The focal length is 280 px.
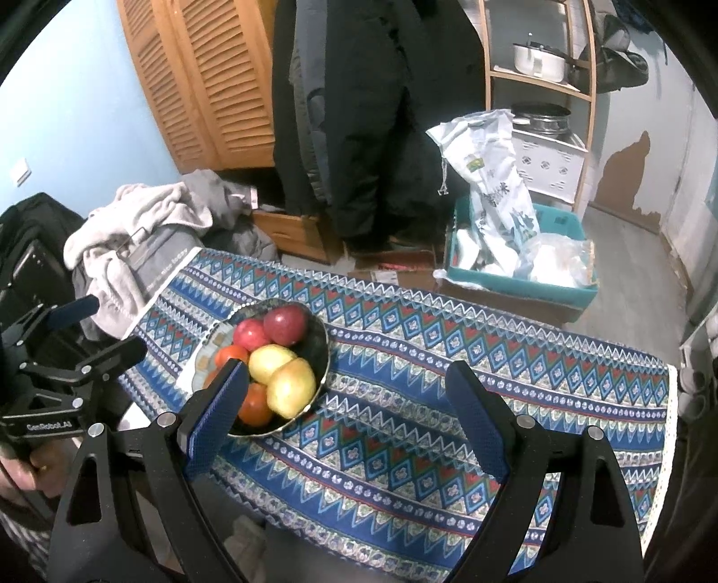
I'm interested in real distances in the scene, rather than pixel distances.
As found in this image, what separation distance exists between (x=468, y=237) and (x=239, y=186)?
0.889 metres

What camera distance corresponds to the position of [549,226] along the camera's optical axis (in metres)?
0.569

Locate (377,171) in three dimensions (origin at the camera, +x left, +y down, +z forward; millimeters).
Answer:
(-69, -269, 586)

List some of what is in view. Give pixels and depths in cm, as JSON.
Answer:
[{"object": "patterned plate", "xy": [204, 356], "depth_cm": 46.0}, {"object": "bowl", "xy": [322, 347], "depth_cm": 40.2}]

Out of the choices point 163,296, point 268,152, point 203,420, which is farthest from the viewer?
point 268,152

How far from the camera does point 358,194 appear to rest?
23.65 inches

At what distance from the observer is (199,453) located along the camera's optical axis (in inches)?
2.60

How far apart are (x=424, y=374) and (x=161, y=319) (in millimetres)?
571

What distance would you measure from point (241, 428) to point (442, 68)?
74.1 centimetres

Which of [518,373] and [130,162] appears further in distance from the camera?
[130,162]

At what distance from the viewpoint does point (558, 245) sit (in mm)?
442

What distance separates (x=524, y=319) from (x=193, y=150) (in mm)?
1218

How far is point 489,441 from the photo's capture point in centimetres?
7.0

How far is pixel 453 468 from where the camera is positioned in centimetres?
28.3

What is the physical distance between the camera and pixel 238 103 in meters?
0.650

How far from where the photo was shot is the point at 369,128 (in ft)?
1.564

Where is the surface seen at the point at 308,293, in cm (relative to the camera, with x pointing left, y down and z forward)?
(7.2, 0.6, 51.0)

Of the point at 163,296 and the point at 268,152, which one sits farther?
the point at 268,152
